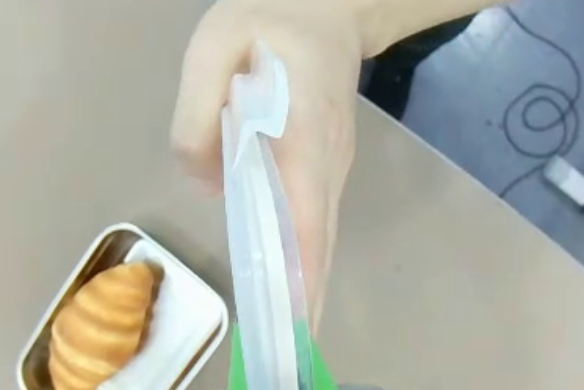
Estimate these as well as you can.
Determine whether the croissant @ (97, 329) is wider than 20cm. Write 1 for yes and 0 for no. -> 0
